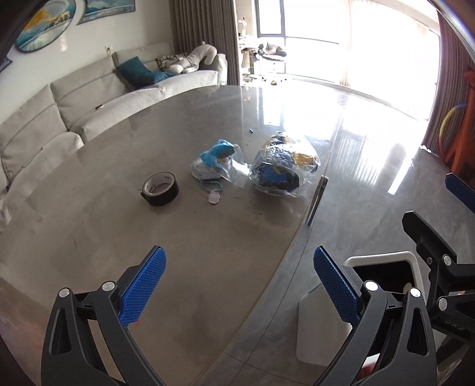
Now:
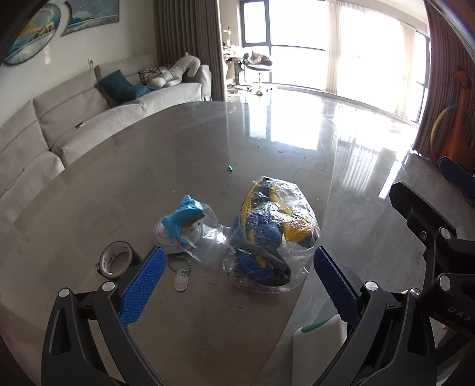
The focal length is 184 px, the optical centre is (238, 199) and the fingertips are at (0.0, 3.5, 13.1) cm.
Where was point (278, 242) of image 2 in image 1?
[290, 162]
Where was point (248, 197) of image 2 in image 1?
[267, 141]
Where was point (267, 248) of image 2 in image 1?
[282, 163]
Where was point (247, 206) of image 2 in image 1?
[266, 145]
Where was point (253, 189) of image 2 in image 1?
[271, 138]
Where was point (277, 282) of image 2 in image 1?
[289, 185]
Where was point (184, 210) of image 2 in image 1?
[220, 145]
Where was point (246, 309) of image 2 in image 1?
[265, 215]
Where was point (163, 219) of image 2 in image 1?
[201, 155]
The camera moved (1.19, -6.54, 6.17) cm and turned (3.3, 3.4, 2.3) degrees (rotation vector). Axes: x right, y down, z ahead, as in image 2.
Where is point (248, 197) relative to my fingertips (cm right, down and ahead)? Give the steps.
Same point in image 1: (267, 141)
Lens distortion: small
Without the rotation = (267, 141) rotated by (-3.3, -3.4, -2.3) degrees = (253, 152)
Shift in y = 152 - 197 = -45 px
Pixels from centre = 152 - 199 = -47 px
Depth = (focal length * move down - pixels from centre * move ahead) / shift = (184 * (-6.54) - (-47) * 6.17) / (-45) = (-1203.36 - (-289.99)) / (-45) = -913.37 / (-45) = 20.3 cm
Right of the camera = (x - centre x) * depth / focal length = (248 - 238) * 20.3 / 184 = 1.1 cm
Down from the camera = (y - centre y) * depth / focal length = (197 - 199) * 20.3 / 184 = -0.2 cm
Offset = (right, down, depth) - fingertips = (1.1, -0.2, 20.3) - (0.0, 3.5, 13.1) = (1.1, -3.7, 7.2) cm
Would closing now pinch that exact spot? no
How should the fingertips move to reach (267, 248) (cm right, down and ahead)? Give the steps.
Same point in image 1: (282, 163)
Lens distortion: small
Without the rotation = (282, 163) rotated by (-3.3, -3.4, -2.3) degrees = (269, 173)
Shift in y = 173 - 248 = -75 px
Pixels from centre = 173 - 199 = -26 px
Depth = (focal length * move down - pixels from centre * move ahead) / shift = (184 * (-6.54) - (-26) * 6.17) / (-75) = (-1203.36 - (-160.42)) / (-75) = -1042.94 / (-75) = 13.9 cm
Right of the camera ≈ 2.3 cm
Down from the camera ≈ 3.9 cm
Offset = (right, down, depth) - fingertips = (2.3, 3.9, 13.9) - (0.0, 3.5, 13.1) = (2.3, 0.4, 0.8) cm
Would closing now pinch that exact spot? maybe
